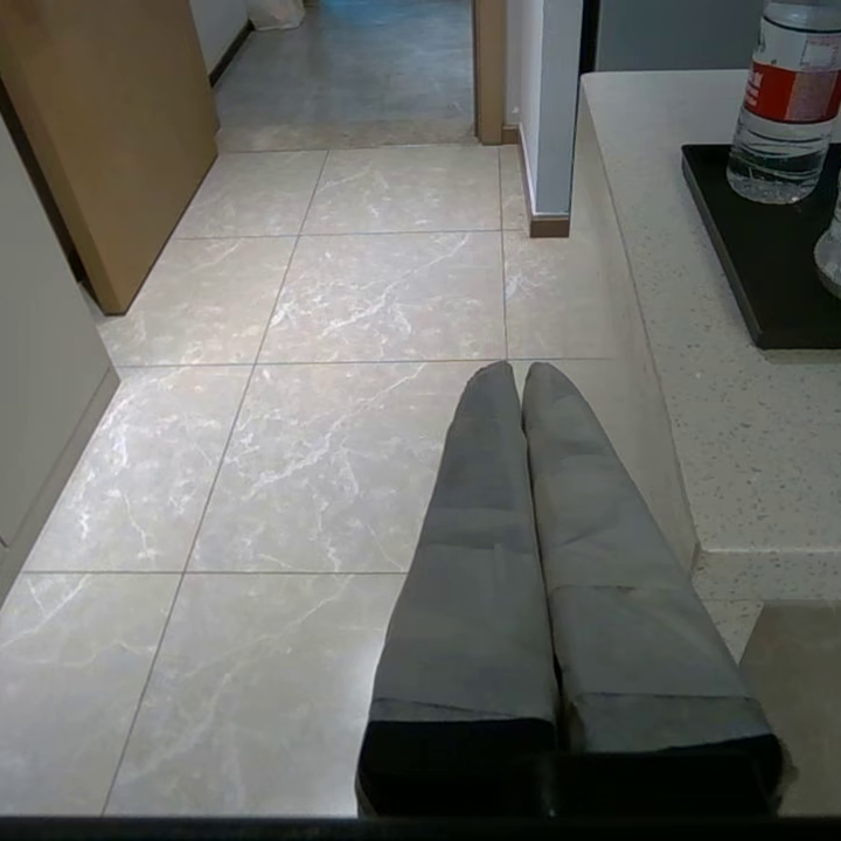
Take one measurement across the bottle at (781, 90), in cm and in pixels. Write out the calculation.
Actual span ≈ 6.2 cm
Edge pixels: (748, 80), (838, 108)
Span in the image = √((838 - 748)² + (108 - 80)²) = 94 px
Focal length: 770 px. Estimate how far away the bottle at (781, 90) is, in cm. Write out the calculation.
Depth = focal length · actual span / span in the image = 770 · 6.2 / 94 = 50.8 cm
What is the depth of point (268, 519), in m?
1.508
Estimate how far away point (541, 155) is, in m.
2.149
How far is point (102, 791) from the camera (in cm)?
110.7
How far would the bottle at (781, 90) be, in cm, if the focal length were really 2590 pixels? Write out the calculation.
Depth = focal length · actual span / span in the image = 2590 · 6.2 / 94 = 170.8 cm
